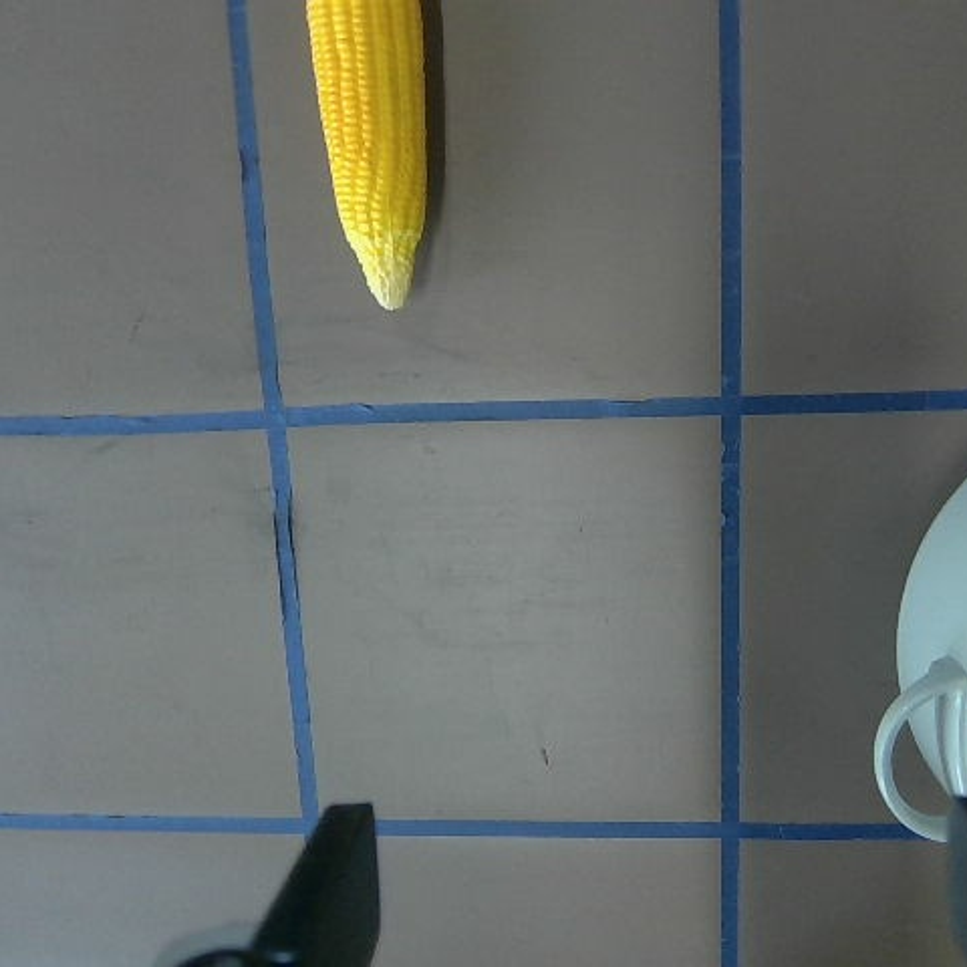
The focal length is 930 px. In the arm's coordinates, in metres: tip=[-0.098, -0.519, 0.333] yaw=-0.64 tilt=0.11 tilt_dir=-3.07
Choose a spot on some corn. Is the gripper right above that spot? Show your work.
Corn: pixel (367, 41)
Going straight down, the gripper lands at: (657, 485)
Error right in the picture: about -0.130 m
Error up in the picture: about 0.210 m
Picture right, in the arm's axes = (cos(yaw), sin(yaw)) = (cos(-0.64), sin(-0.64)) = (0.802, -0.597)
Picture up, in the arm's axes = (-sin(yaw), cos(yaw)) = (0.597, 0.802)
Move = error right * picture right + error up * picture up = -0.130 * (0.802, -0.597) + 0.210 * (0.597, 0.802) = (0.021, 0.246) m
New position = tip + move = (-0.098, -0.519) + (0.021, 0.246) = (-0.077, -0.273) m
Length of the move = sqrt(0.021^2 + 0.246^2) = 0.247 m
Lined up (within 0.02 m)? 0.247 >= 0.02, so no
